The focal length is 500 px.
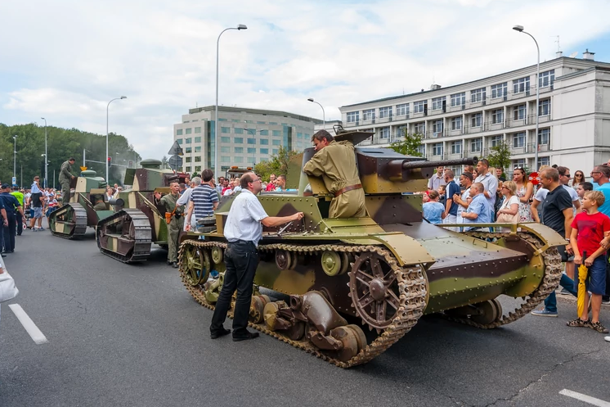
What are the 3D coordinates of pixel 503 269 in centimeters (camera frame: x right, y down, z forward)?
(231, 77, 587)

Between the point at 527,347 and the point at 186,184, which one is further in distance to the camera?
the point at 186,184

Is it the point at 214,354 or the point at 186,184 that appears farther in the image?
the point at 186,184

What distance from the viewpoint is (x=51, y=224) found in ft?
62.3

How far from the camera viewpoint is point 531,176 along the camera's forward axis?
541 inches

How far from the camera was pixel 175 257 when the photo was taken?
1165 cm

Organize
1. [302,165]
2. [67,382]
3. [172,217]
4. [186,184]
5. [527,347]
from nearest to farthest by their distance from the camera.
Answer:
[67,382]
[527,347]
[302,165]
[172,217]
[186,184]

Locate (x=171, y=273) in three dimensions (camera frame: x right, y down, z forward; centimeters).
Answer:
(-283, 149, 1063)

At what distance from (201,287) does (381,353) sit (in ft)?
13.1

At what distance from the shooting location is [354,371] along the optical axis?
504 cm

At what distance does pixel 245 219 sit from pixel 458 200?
4668mm

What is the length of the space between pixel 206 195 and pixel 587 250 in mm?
6553

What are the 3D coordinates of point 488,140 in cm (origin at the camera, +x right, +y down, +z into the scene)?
(2059, -706, 5645)

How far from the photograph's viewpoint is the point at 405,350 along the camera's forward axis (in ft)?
18.6

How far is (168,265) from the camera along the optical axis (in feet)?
38.5

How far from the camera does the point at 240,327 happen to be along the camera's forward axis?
609 centimetres

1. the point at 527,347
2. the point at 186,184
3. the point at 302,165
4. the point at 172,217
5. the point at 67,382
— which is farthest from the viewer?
the point at 186,184

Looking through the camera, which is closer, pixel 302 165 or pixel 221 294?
pixel 221 294

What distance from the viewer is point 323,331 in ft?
17.5

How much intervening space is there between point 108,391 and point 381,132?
6627 centimetres

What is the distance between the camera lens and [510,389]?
4625 millimetres

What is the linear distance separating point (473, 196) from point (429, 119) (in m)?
55.6

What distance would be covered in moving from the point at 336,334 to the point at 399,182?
2.43 m
